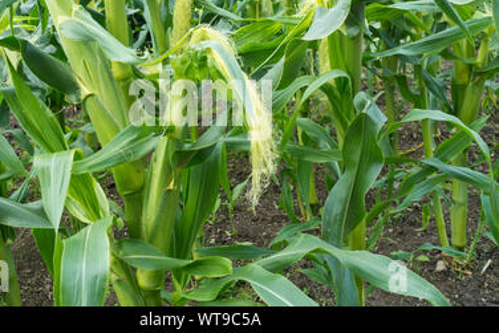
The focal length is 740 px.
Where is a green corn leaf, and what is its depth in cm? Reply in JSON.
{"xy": [360, 268], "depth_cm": 74.9}
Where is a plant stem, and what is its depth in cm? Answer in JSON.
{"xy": [429, 154], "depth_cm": 129.5}
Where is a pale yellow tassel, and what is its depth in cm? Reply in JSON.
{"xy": [251, 118], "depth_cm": 67.4}
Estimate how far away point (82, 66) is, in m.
0.803
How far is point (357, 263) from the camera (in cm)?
75.3
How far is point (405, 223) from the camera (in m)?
1.505
